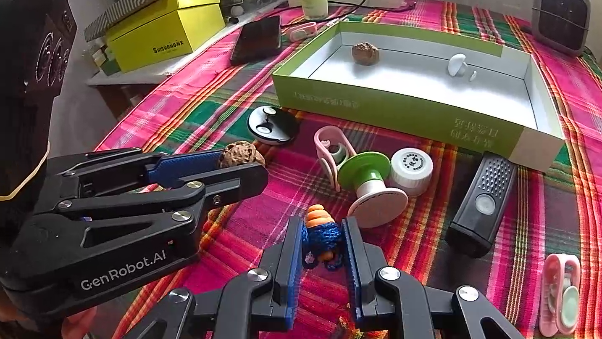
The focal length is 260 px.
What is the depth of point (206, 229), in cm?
16.2
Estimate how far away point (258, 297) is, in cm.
7.2
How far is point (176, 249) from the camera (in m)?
0.079
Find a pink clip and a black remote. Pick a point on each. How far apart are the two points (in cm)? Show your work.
Pink clip: at (327, 136), depth ≈ 18.4 cm
Black remote: at (471, 231), depth ≈ 11.2 cm
Difference in the image plane ≈ 8.9 cm
Depth difference = 18.4 − 11.2 = 7.2 cm
Distance = √(difference in the image plane² + depth difference²) = √(8.9² + 7.2²) = 11.4 cm
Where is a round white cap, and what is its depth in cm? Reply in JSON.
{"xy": [411, 165], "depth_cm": 15.0}
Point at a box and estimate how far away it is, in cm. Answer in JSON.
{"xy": [175, 24], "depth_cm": 38.9}
